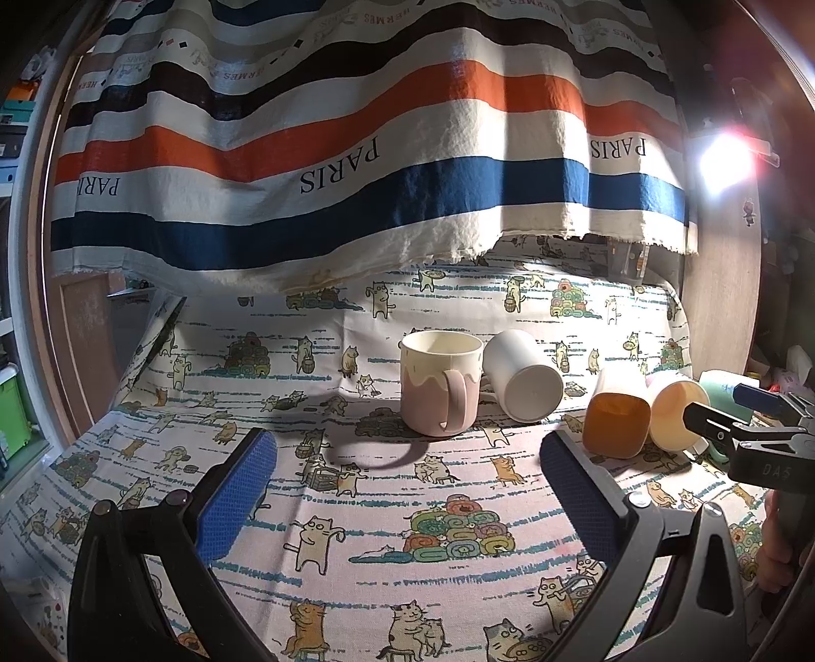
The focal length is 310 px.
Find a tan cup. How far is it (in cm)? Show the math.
Position in the image: (439, 364)
Endpoints: (401, 383), (479, 383)
Span in the image = 479 − 401 = 78 px
Real span ≈ 7.5 cm
Distance = focal length × real span ÷ span in the image = 310 × 7.5 ÷ 78 = 29.8 cm
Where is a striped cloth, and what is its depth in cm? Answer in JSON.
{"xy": [259, 145], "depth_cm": 33.9}
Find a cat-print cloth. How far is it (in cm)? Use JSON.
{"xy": [383, 541], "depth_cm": 17.9}
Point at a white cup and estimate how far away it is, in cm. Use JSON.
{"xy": [527, 387], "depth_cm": 31.0}
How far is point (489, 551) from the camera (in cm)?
16.8
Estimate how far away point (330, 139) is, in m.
0.350
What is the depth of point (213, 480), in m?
0.072
